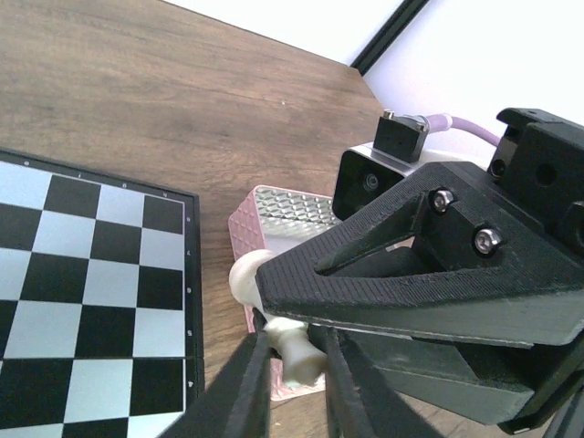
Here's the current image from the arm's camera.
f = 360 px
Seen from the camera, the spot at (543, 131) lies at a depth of 10.0cm.
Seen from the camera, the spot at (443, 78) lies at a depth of 70.7cm.
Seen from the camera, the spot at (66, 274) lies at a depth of 22.0cm.
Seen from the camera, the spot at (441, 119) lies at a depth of 19.3cm.
